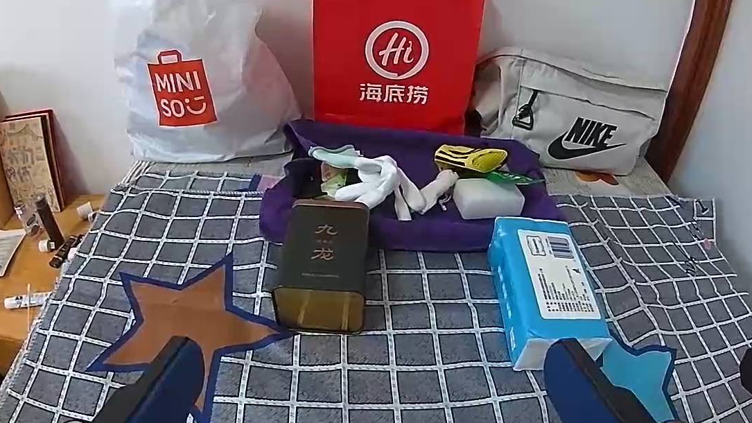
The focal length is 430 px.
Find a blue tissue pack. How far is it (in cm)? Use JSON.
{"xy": [548, 288], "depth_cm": 36.8}
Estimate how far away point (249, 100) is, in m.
0.505
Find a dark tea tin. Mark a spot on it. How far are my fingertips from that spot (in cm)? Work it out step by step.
Where the fingertips would meet: pixel (373, 333), depth ≈ 13.1 cm
Dark tea tin: pixel (323, 268), depth ≈ 36.3 cm
Ahead = object depth − fingertip depth = 36.3 − 13.1 = 23.2 cm
Right of the fingertips ≈ -4.3 cm
Down from the fingertips ≈ 0.5 cm
Distance = √(ahead² + right² + down²) = √(23.2² + (-4.3)² + 0.5²) = 23.6 cm
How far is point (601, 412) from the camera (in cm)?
7.7
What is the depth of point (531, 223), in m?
0.438
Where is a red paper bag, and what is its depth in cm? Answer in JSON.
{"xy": [399, 46], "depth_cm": 53.9}
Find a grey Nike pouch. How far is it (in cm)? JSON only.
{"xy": [576, 118], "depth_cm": 59.1}
